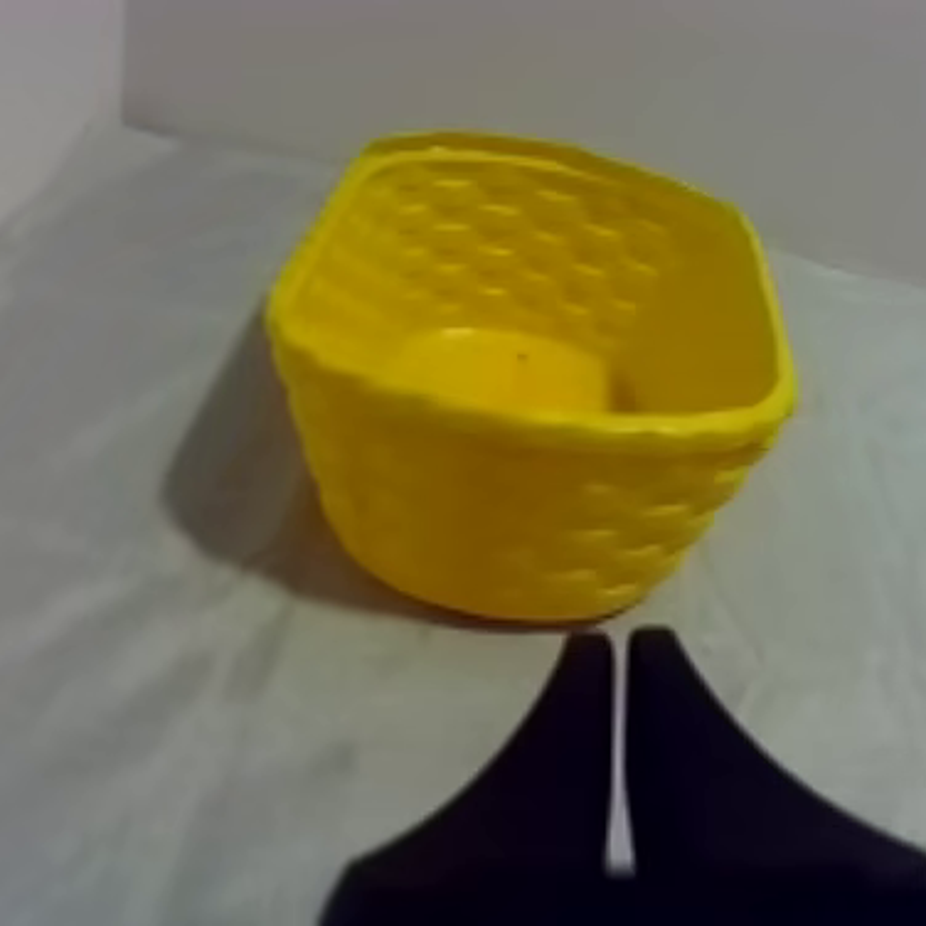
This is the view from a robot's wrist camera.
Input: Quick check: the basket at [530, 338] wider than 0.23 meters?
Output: no
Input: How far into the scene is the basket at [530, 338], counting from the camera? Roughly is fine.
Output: 0.52 meters
